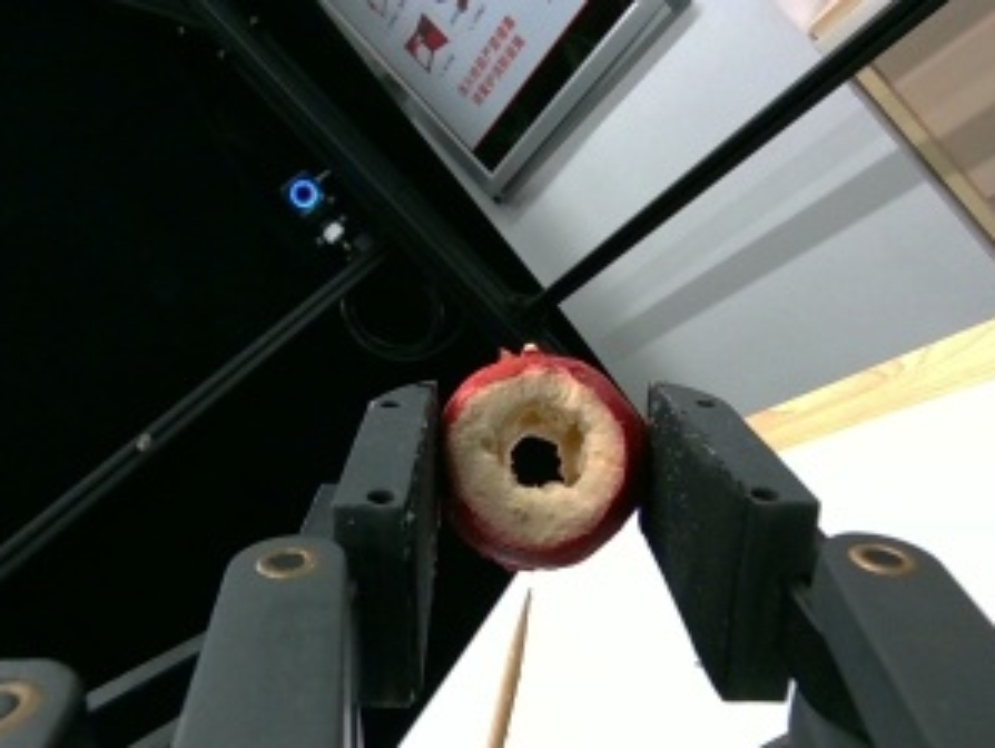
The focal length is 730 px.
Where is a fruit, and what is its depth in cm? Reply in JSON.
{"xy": [552, 525], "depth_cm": 9.0}
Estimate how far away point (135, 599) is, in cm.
122.0
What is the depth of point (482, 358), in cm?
166.9
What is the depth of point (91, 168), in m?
1.376
